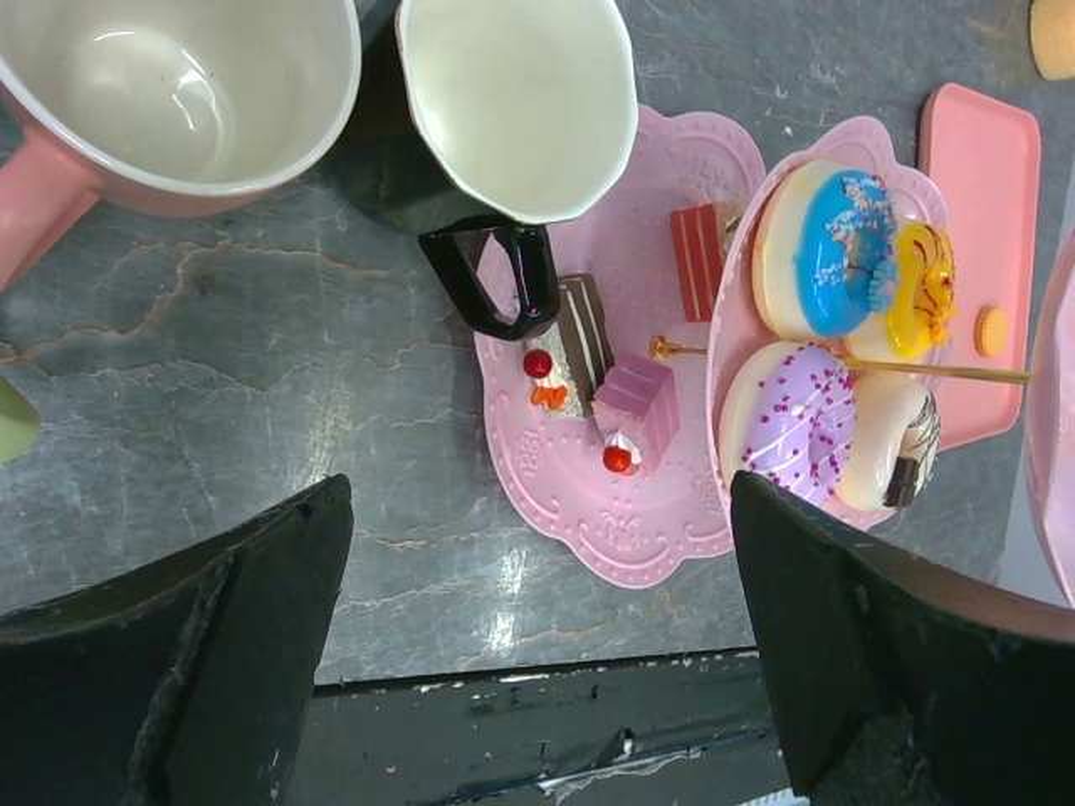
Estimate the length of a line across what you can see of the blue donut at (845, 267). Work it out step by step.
Physical size ≈ 6.0 cm
Edge pixels: (845, 170), (845, 334)
Apparent size = 334 - 170 = 164 px
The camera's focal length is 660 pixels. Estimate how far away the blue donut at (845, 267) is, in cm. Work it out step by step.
Distance = focal length · physical size / apparent size = 660 · 6.0 / 164 = 24.1 cm
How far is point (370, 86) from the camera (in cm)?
18.5
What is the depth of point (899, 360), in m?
0.294
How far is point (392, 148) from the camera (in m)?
0.195
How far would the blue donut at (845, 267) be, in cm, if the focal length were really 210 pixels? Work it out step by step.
Distance = focal length · physical size / apparent size = 210 · 6.0 / 164 = 7.7 cm
